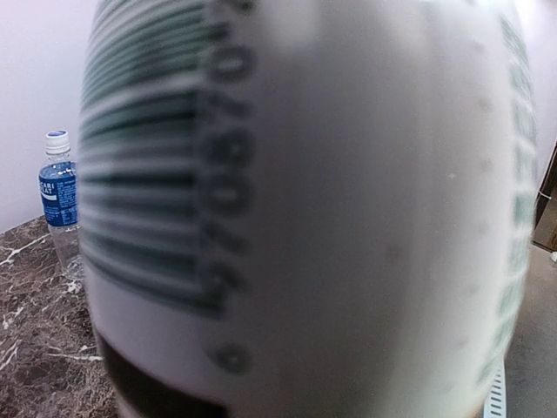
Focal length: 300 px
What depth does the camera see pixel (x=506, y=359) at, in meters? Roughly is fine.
About 0.31 meters

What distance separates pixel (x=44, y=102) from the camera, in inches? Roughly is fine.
About 17 inches

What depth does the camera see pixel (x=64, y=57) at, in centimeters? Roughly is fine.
About 44 centimeters

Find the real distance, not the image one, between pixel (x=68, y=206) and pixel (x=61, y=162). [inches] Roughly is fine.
About 2 inches

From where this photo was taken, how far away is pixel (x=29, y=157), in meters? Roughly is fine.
About 0.45 meters

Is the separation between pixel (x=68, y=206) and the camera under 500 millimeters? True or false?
True

